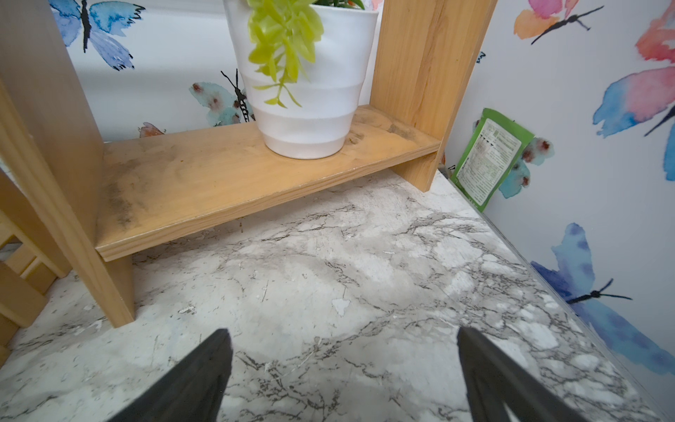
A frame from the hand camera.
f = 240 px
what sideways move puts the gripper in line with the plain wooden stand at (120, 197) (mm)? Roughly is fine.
165 mm left, approximately.

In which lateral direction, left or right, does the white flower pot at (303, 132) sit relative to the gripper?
Should be left.

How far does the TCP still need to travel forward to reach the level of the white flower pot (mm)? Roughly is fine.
Approx. 159 mm.

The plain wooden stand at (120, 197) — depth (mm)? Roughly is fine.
176 mm, roughly.

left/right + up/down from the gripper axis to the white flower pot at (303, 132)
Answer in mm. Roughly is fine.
Go 34 mm left and 50 mm up.

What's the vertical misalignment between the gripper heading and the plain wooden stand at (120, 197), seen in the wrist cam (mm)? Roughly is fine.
Jog 17 mm up.

